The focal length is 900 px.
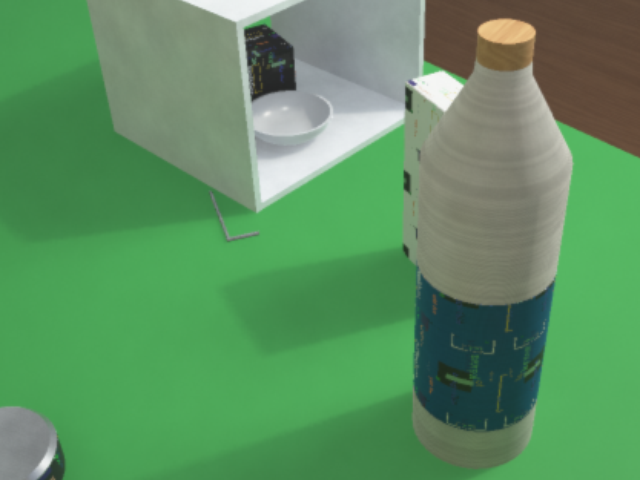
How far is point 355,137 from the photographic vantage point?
3.203 ft

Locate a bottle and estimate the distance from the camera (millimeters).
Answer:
(487, 256), 517 millimeters

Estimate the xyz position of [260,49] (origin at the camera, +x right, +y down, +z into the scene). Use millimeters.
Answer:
(-66, -211, 997)

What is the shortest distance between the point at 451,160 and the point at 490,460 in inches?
9.51

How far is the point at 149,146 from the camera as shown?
0.981 metres

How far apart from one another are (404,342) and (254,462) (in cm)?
16.5

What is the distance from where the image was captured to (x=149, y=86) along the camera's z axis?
919 millimetres

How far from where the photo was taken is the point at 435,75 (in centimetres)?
72.5

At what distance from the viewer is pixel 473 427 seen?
1.992ft

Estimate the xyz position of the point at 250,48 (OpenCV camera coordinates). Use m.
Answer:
(-0.077, -0.213, 1.001)

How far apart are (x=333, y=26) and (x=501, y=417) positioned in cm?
59.0

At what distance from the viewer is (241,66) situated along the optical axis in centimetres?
79.0

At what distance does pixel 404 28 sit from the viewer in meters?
0.972

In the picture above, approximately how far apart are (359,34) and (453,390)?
54.9 cm

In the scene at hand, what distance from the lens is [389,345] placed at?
2.408ft
